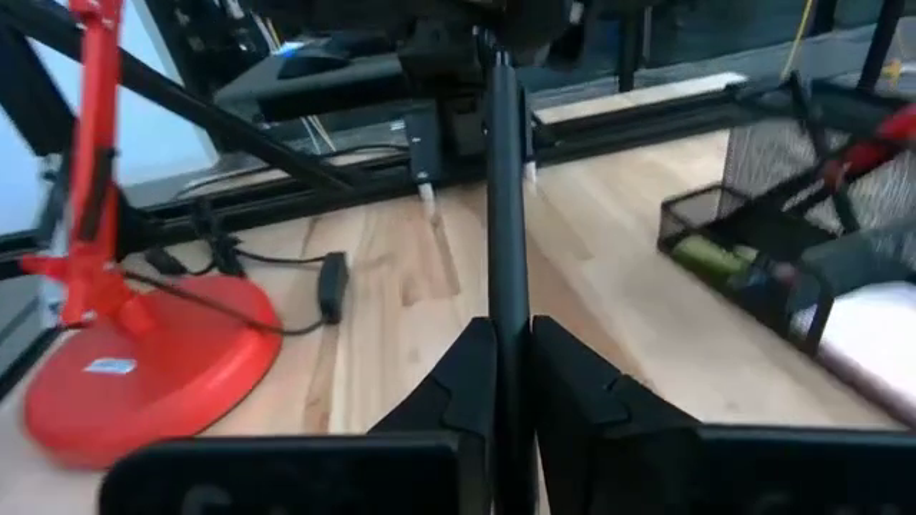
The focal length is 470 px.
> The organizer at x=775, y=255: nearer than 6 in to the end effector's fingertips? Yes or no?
No
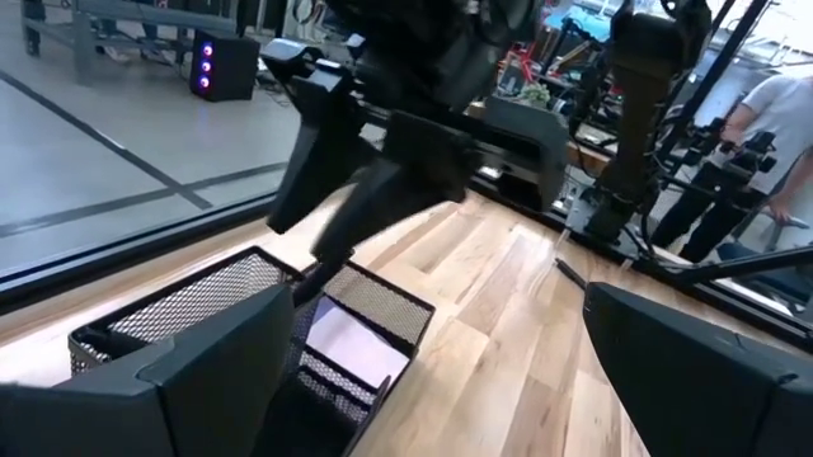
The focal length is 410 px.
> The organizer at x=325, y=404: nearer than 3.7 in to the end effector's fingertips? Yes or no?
No
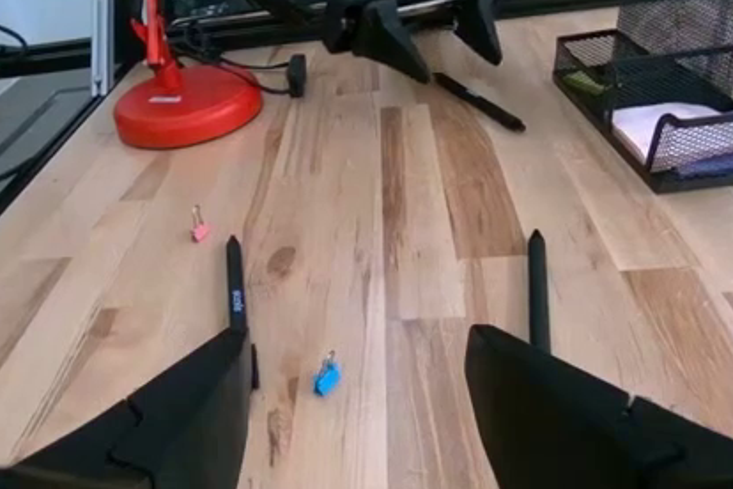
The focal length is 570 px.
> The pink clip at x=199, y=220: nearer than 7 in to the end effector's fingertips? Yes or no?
No
